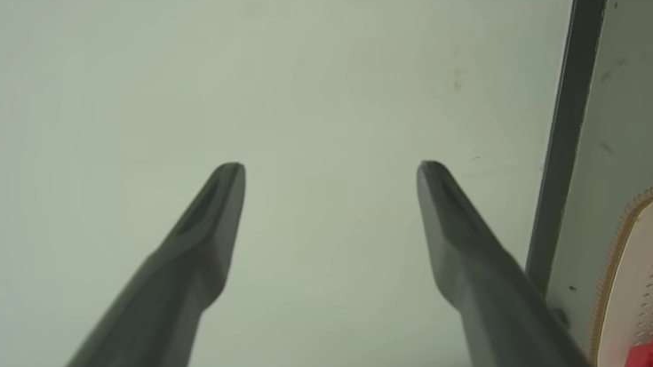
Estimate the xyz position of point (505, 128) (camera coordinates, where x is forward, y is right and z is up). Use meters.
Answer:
(0.673, 0.282, 0.088)

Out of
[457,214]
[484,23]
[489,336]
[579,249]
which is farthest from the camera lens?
[579,249]

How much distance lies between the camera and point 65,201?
2.059 ft

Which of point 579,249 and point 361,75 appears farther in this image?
point 579,249

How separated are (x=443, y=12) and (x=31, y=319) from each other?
0.775m

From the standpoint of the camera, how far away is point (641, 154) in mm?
574

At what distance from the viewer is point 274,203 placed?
680 mm

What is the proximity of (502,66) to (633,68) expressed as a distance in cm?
17.1

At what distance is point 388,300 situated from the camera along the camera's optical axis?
807 millimetres

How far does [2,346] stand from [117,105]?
46.3 cm

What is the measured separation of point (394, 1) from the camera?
560mm

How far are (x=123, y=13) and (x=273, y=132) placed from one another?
0.236 meters

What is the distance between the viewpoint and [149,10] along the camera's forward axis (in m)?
0.528

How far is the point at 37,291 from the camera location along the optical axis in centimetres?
68.6

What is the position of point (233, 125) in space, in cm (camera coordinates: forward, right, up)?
(61.2, -12.9, 8.2)

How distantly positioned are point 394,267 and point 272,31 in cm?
44.7

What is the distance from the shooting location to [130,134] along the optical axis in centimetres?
59.7

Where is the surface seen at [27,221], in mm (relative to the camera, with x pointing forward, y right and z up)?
(633, -421, -53)

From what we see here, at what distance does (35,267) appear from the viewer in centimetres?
66.7

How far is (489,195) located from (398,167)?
0.177 metres

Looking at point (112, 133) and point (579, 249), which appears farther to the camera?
point (579, 249)

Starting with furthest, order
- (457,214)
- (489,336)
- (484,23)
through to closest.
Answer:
(484,23) > (457,214) > (489,336)

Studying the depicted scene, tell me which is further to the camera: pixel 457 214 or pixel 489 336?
pixel 457 214
